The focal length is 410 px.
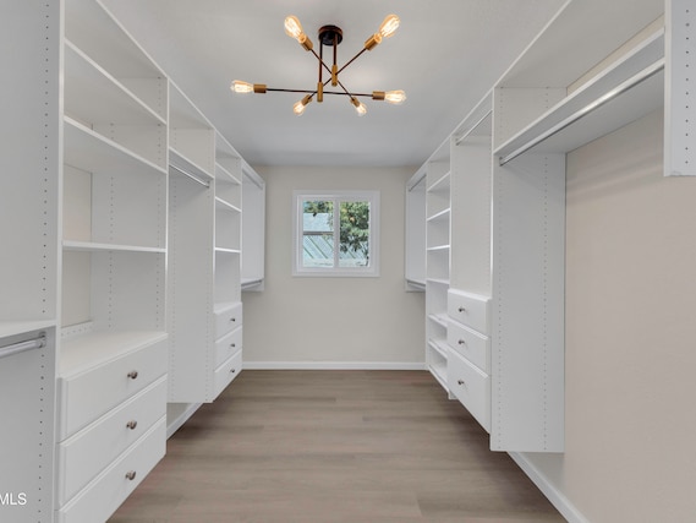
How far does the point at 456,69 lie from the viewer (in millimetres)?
2389

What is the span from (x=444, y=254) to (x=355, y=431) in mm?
1707

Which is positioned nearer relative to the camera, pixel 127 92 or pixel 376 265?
pixel 127 92

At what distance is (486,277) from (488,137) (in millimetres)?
963

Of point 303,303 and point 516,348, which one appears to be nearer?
point 516,348

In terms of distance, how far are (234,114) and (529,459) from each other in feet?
10.0

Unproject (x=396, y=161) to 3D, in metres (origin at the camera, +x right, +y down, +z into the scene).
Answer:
(0.53, -1.11, 4.50)

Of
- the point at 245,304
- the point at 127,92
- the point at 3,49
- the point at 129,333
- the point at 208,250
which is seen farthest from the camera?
the point at 245,304

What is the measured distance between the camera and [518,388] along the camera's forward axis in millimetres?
2103

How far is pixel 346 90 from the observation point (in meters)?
2.61

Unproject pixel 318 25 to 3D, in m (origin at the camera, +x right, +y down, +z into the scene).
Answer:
(-0.14, -1.13, 1.94)

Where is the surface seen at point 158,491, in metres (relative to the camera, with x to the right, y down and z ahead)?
(-1.02, 1.23, 2.13)

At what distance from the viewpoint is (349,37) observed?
2062mm

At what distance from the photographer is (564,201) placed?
2.10 m

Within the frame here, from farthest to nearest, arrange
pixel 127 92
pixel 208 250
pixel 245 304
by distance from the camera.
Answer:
pixel 245 304, pixel 208 250, pixel 127 92

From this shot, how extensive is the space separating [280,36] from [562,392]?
229cm

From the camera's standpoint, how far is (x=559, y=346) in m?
2.10

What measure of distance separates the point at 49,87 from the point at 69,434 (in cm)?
101

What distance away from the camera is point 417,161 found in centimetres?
453

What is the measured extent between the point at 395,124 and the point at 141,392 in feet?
8.75

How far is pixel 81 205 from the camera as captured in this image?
1.91m

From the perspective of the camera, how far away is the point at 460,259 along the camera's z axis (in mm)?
2884
